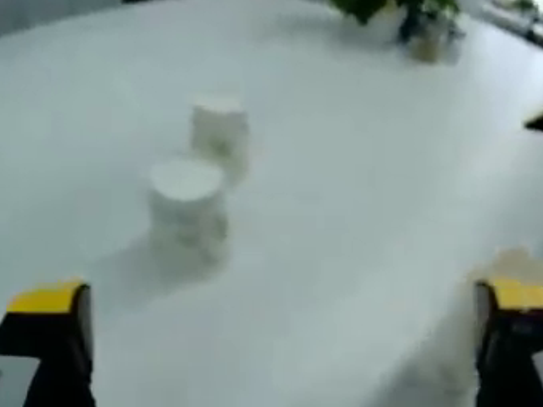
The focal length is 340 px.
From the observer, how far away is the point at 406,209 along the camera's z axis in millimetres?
340

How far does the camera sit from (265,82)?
520 millimetres

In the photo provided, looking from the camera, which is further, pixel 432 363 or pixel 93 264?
pixel 93 264

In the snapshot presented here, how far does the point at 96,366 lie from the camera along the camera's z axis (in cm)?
19.7

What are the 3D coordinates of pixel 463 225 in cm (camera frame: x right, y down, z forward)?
(20.7, 3.2, 32.8)

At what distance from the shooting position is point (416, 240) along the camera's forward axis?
0.311m

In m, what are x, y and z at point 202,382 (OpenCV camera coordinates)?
(-0.046, 0.122, 0.204)

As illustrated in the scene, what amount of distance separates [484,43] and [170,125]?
123.4 cm

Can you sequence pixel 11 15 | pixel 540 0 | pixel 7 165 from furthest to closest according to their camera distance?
1. pixel 540 0
2. pixel 11 15
3. pixel 7 165

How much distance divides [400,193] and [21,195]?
410 mm

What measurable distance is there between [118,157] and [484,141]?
1.728 ft

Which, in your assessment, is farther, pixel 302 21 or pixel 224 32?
pixel 302 21

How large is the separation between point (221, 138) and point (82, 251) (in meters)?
0.162

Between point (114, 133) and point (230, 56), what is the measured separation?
30.3 centimetres

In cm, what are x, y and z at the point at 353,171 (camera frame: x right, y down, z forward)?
(9.4, -3.5, 37.9)

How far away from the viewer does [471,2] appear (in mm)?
3618

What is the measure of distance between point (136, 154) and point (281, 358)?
266 millimetres

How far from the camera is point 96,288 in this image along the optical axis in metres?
0.240

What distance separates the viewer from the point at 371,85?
0.558m

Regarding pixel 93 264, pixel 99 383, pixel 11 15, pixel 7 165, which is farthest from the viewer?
pixel 11 15

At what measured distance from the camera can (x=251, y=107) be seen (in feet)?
1.498

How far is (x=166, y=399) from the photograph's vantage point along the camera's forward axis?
19.1 cm

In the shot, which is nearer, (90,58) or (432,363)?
(432,363)
